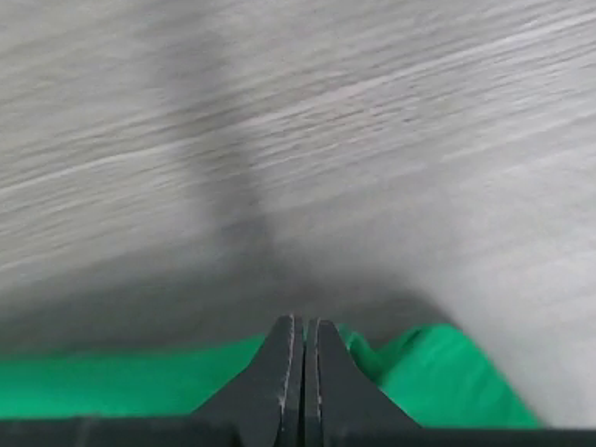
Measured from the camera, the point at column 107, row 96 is 19.6 cm away.
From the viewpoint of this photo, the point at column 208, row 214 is 20.2 cm away.
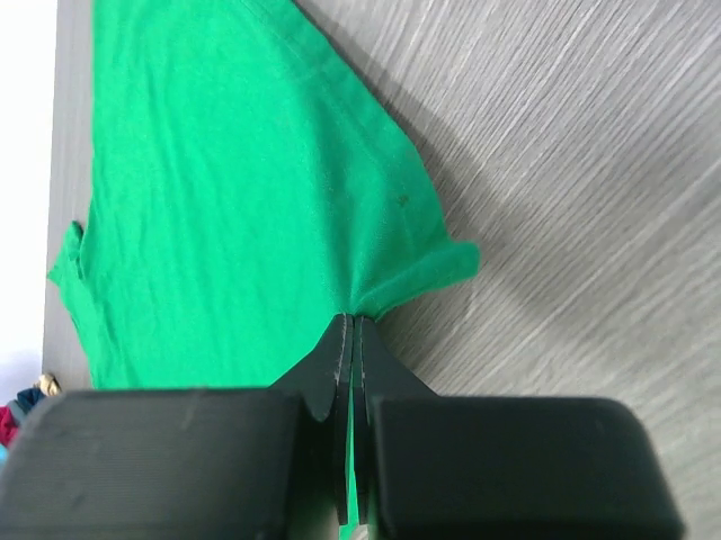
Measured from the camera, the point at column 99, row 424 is 3.3 cm away.
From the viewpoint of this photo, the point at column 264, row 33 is 26.5 cm away.
